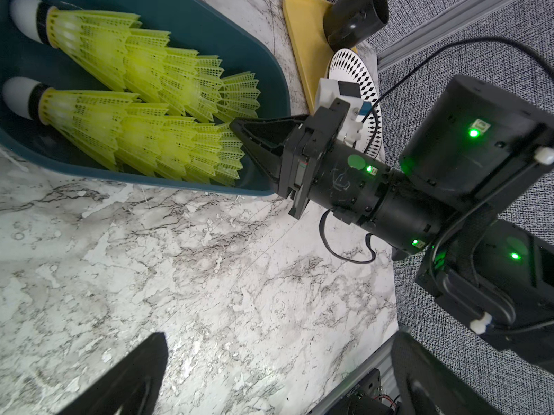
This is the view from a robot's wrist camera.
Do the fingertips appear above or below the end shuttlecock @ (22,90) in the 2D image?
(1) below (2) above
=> 1
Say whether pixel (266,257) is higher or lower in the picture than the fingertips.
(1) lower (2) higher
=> 2
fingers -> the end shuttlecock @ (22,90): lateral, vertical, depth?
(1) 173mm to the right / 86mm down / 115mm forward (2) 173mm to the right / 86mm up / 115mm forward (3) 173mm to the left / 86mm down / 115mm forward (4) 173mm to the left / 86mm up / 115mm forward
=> 4
